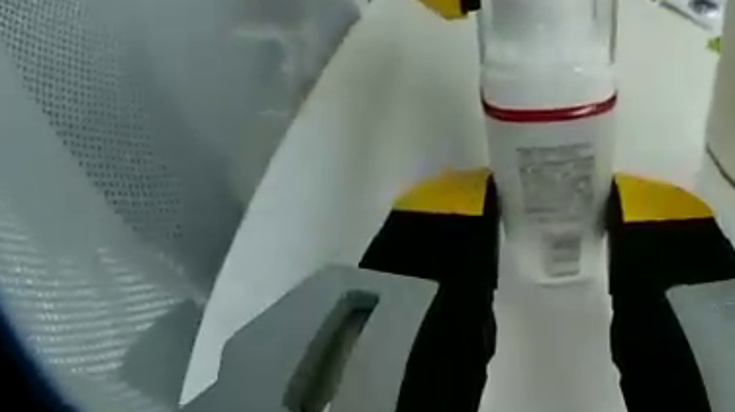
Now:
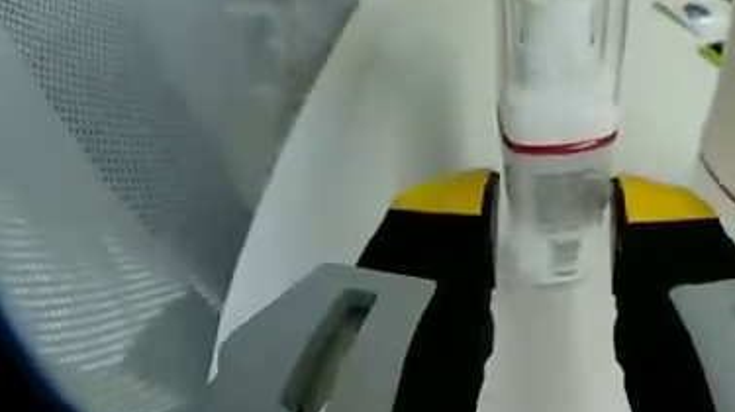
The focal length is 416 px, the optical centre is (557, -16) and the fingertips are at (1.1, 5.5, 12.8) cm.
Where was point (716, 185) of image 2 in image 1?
[726, 182]
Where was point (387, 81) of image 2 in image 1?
[384, 90]
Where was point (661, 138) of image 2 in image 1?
[666, 137]
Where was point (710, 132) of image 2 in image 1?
[714, 123]
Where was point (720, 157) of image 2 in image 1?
[729, 151]
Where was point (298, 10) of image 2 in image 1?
[305, 32]
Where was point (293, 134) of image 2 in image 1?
[285, 142]
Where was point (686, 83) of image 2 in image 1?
[694, 77]
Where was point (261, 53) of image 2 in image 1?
[271, 76]
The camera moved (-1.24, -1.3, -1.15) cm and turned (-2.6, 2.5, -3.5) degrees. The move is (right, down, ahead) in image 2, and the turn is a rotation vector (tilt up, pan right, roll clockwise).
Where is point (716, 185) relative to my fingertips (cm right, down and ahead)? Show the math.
In image 1: (726, 182)
Lens distortion: too large to triangulate
Estimated depth ~ 13.6 cm
Right of the camera ~ 6.0 cm
Down from the camera ~ 7.6 cm
Offset = (right, down, depth) - fingertips = (6.0, 7.6, 13.6) - (1.1, 5.5, 12.8) = (4.9, 2.1, 0.8) cm
Between the fingers? no
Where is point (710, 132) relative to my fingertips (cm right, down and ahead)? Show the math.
In image 1: (714, 123)
Lens distortion: too large to triangulate
Estimated depth ~ 14.2 cm
Right of the camera ~ 5.8 cm
Down from the camera ~ 5.6 cm
Offset = (right, down, depth) - fingertips = (5.8, 5.6, 14.2) - (1.1, 5.5, 12.8) = (4.7, 0.1, 1.4) cm
Between the fingers? maybe
